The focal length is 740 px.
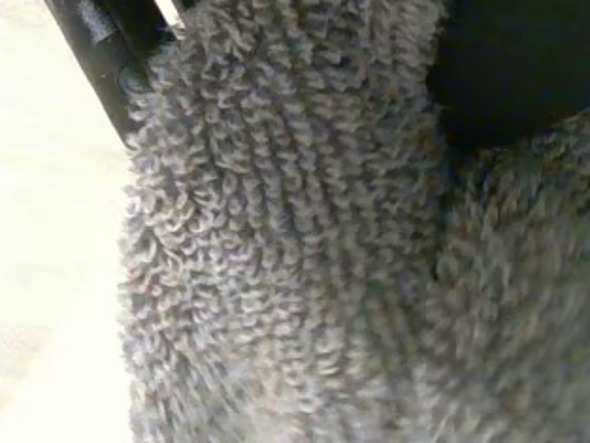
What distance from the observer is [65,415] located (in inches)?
23.30

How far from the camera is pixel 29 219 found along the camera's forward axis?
0.620 metres

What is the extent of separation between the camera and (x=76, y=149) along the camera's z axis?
0.630 meters

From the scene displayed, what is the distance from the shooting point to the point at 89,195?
640mm

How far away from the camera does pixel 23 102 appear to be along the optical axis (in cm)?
60.5

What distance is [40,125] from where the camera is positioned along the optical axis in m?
0.614

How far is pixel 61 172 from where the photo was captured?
24.63 inches
